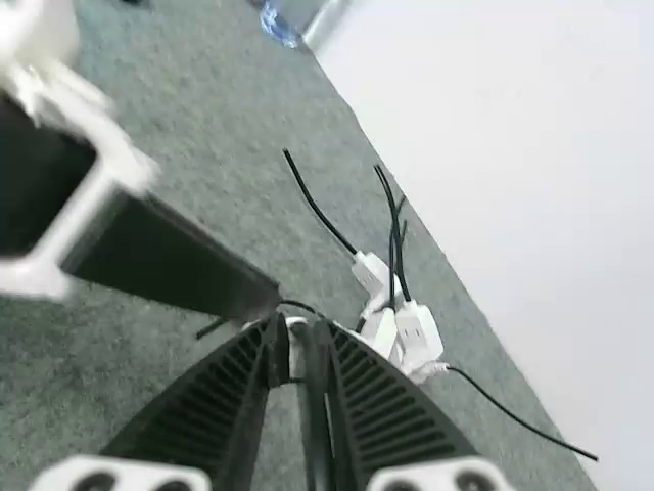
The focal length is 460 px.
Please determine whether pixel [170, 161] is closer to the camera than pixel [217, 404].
no
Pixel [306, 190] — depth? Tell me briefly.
It's roughly 47.9 cm from the lens.
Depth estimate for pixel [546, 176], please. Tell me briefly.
It's about 50.2 cm away.
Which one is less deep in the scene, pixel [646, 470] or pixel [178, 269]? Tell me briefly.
Pixel [178, 269] is closest.
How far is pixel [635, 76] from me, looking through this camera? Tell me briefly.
Looks like 43.7 cm.
